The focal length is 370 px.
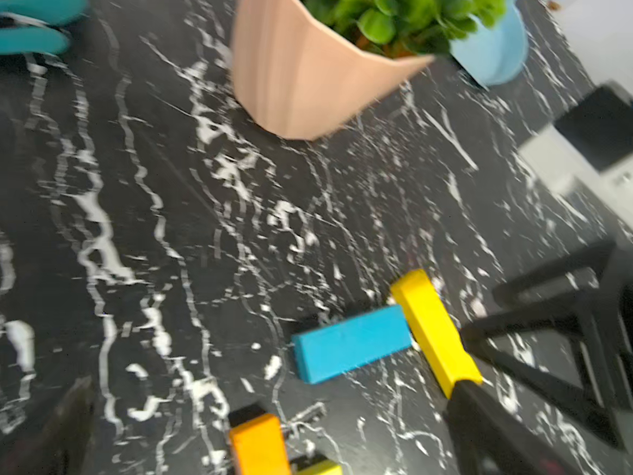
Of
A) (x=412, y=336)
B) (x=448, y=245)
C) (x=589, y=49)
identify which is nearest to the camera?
(x=412, y=336)

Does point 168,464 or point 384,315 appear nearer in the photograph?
point 168,464

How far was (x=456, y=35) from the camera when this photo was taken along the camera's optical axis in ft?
0.664

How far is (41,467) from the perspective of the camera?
2.94 inches

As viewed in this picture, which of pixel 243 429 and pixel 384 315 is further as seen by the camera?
pixel 384 315

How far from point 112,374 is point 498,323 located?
21.9cm

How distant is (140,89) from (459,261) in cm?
30.6

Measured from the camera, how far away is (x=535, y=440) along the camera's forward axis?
0.264 feet

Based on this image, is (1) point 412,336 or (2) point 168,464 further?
(1) point 412,336

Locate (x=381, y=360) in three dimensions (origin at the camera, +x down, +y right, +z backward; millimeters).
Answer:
(84, 46, -292)

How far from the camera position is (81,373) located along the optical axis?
7.88 inches

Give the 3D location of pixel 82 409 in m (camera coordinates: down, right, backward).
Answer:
(0.040, -0.059, -0.090)

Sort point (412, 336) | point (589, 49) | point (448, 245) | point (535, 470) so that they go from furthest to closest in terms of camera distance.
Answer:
point (589, 49) → point (448, 245) → point (412, 336) → point (535, 470)

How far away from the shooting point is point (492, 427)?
8.7 centimetres

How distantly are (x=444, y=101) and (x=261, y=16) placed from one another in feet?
0.883

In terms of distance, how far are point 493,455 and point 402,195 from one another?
272mm

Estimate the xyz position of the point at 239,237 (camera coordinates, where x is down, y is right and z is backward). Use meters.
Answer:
(-0.001, -0.057, -0.261)

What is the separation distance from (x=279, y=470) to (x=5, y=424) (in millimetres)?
149

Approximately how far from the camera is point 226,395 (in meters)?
0.235

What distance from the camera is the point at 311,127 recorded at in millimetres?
275

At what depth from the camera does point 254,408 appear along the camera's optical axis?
0.242m

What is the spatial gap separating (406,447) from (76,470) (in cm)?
24.5

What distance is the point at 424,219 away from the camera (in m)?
0.349
